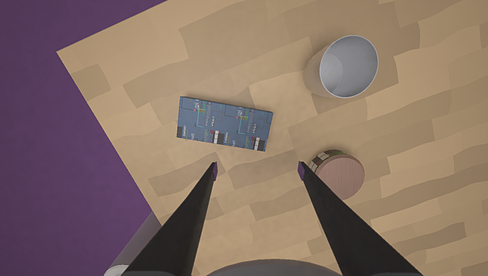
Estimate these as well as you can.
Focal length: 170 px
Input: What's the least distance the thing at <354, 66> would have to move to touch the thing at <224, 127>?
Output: About 64 mm.
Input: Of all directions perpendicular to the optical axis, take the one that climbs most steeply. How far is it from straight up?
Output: About 76°.
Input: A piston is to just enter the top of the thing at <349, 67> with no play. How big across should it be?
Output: About 68 mm.
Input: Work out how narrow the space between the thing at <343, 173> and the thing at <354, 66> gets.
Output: About 93 mm.
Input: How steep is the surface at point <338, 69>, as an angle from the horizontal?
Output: About 0°.
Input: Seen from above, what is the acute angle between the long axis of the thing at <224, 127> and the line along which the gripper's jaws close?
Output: About 11°.
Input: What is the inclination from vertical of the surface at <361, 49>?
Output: About 1°.
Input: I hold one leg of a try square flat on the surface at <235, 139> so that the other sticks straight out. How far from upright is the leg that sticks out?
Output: About 0°.
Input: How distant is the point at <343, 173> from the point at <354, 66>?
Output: About 164 mm.
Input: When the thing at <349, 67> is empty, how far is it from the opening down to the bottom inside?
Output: About 65 mm.
